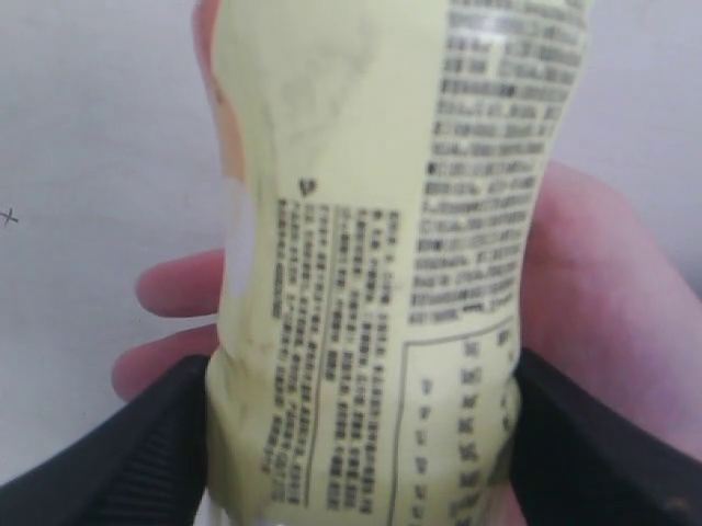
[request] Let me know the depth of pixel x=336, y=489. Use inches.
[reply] 2.8 in
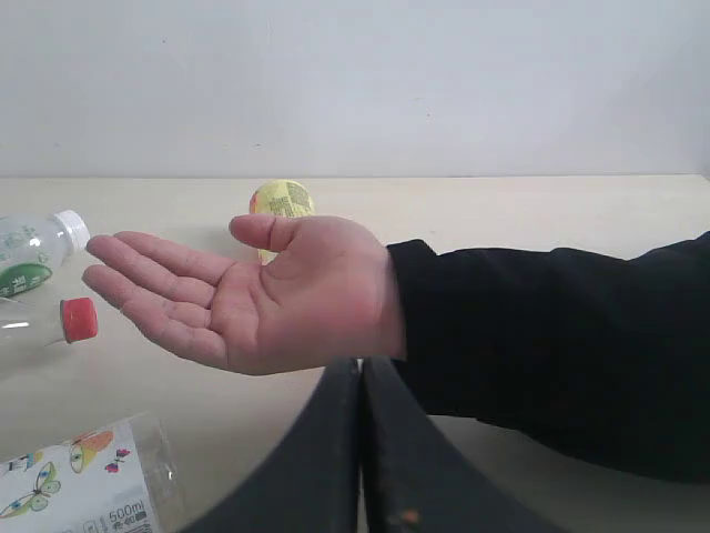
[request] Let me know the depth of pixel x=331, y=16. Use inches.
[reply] 22.5 in
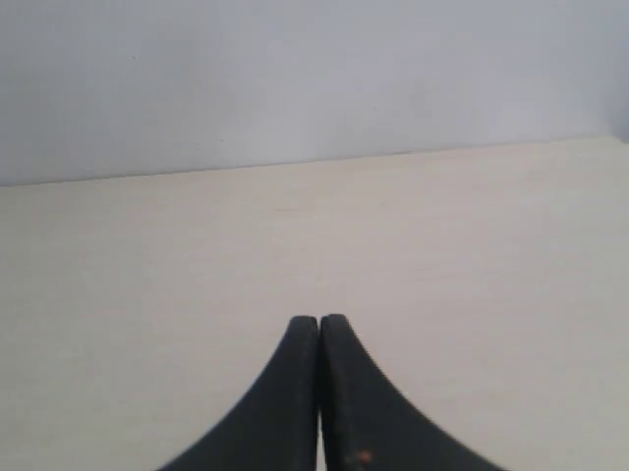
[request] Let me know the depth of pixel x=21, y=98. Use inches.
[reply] 24.2 in
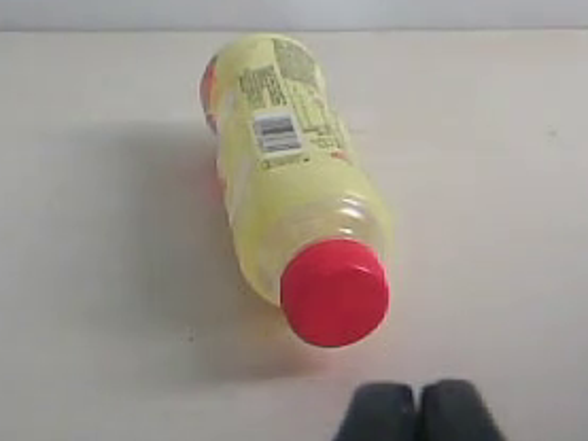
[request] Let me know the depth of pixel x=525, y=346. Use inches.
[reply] 16.5 in
